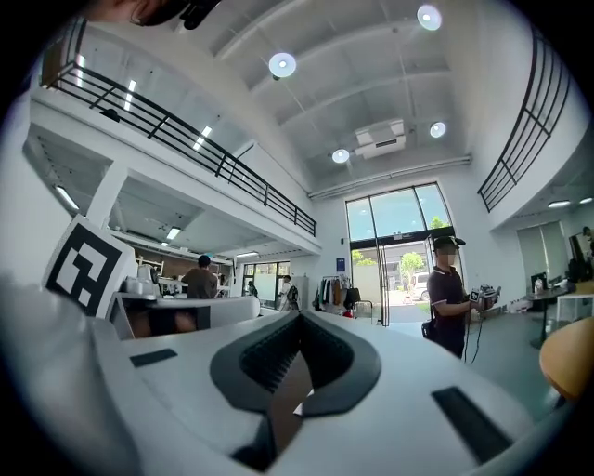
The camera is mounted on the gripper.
The spot at (331, 271) appears at a camera distance of 425 centimetres.
The spot at (205, 284) is at a depth of 135 centimetres.
From the camera's viewpoint, the farther of the spot at (366, 214) and the spot at (177, 170) is the spot at (366, 214).
Between the spot at (331, 261) and the spot at (366, 214), the distance is 198 centimetres.
The depth of the spot at (205, 257) is 155 centimetres.
